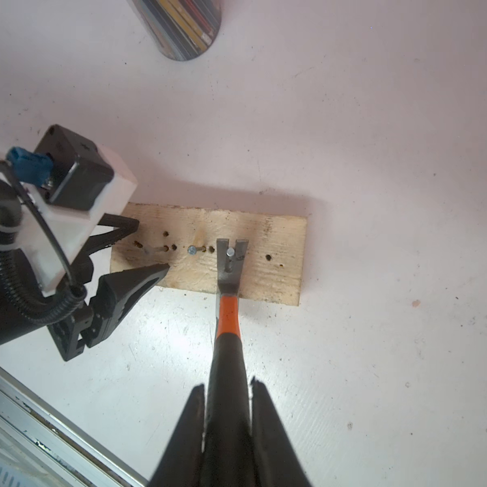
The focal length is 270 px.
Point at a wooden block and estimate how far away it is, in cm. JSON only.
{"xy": [173, 227], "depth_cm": 27.7}
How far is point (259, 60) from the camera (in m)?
0.302
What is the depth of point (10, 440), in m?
0.366
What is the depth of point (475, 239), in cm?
26.2
